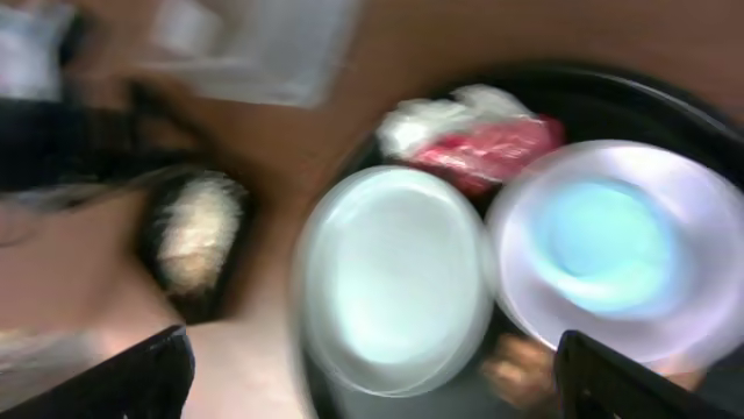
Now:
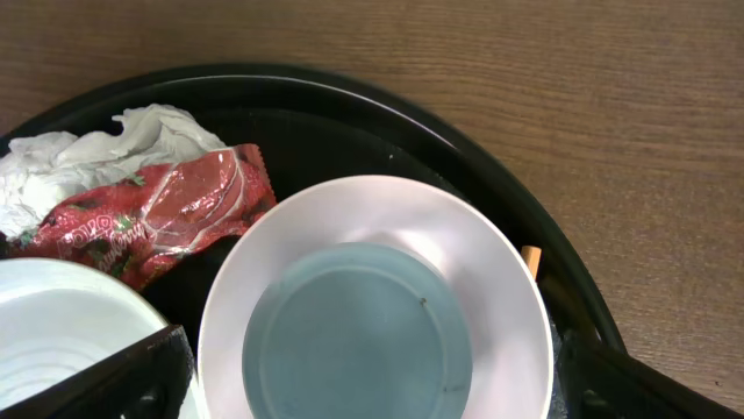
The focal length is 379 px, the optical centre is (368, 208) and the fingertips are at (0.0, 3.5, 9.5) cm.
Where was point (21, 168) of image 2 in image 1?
[412, 119]
